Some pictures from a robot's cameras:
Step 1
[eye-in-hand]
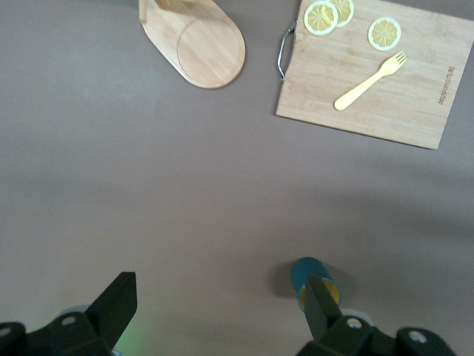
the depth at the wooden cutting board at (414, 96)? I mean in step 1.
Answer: roughly 0.550 meters
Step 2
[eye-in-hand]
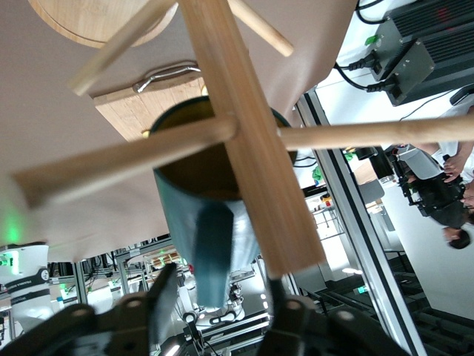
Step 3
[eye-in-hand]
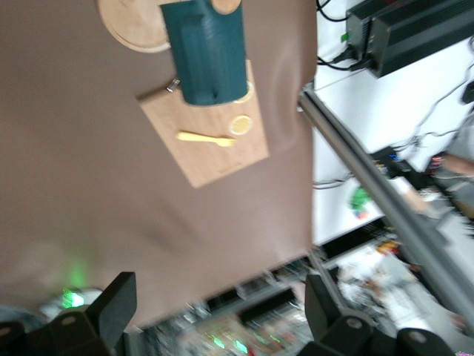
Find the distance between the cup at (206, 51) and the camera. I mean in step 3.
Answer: roughly 0.263 meters
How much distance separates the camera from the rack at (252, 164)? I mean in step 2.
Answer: roughly 0.114 meters
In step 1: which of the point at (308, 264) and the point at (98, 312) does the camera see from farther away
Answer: the point at (308, 264)
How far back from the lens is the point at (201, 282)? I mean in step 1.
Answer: roughly 0.631 meters
